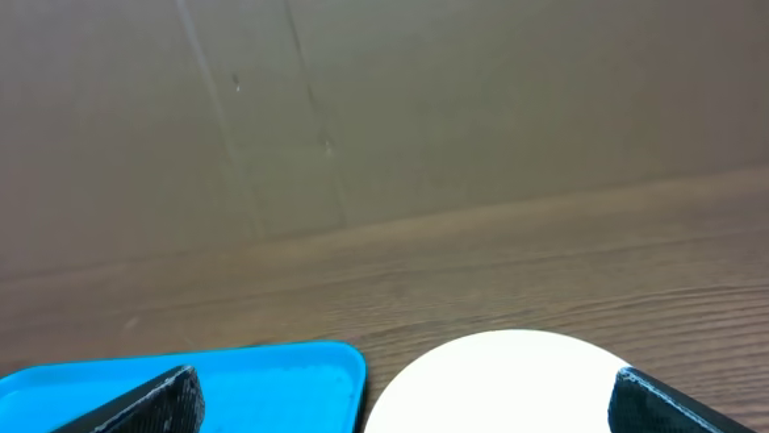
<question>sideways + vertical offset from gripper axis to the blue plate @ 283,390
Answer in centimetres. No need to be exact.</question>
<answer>left by 10 cm, down by 20 cm</answer>
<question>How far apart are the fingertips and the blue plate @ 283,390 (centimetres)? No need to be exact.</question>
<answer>30 cm</answer>
